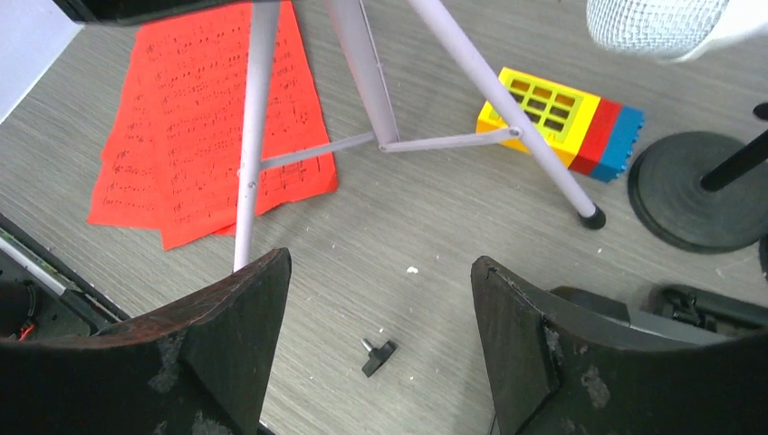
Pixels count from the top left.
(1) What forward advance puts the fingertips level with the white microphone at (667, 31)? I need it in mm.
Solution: ~59 mm
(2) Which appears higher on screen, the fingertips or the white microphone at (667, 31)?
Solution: the white microphone at (667, 31)
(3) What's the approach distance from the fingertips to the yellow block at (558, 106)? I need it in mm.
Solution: ~232 mm
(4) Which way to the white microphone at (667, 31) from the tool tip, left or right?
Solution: right
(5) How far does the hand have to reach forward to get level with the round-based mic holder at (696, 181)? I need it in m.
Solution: ~0.158 m
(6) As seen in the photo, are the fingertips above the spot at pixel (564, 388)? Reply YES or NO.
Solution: YES
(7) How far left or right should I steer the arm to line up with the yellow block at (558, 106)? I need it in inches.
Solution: right 6.4 in
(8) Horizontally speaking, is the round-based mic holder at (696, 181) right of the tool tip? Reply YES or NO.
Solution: YES
